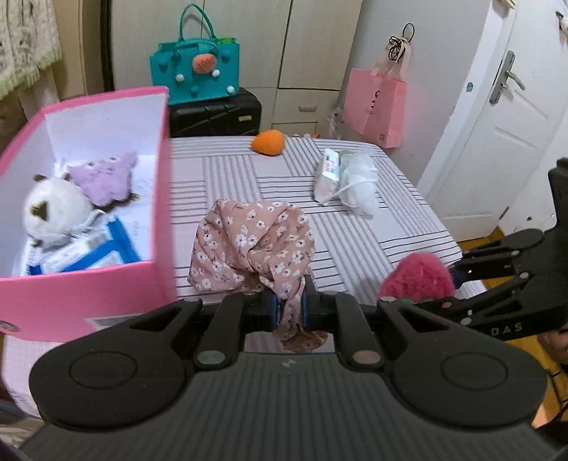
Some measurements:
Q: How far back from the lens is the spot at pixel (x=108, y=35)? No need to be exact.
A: Approximately 62 cm.
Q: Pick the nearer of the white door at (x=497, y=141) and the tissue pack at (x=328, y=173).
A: The tissue pack.
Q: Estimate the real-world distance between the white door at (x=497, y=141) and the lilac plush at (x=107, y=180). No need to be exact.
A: Approximately 122 cm.
